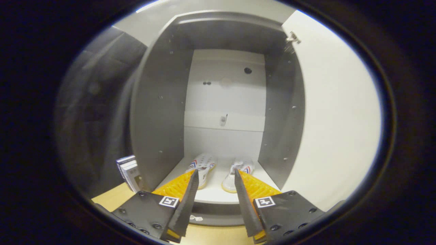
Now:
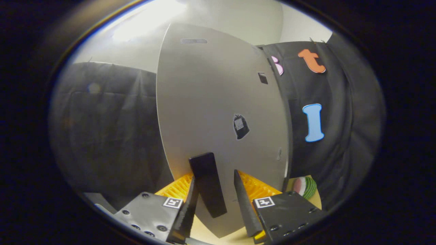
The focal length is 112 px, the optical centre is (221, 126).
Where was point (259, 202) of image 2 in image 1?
on the gripper
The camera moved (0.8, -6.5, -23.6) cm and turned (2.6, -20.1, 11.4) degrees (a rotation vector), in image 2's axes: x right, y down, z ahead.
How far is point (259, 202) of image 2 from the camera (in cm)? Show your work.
Same point in image 1: it moves with the camera, so can't triangulate
Estimated depth ≈ 6.1 cm
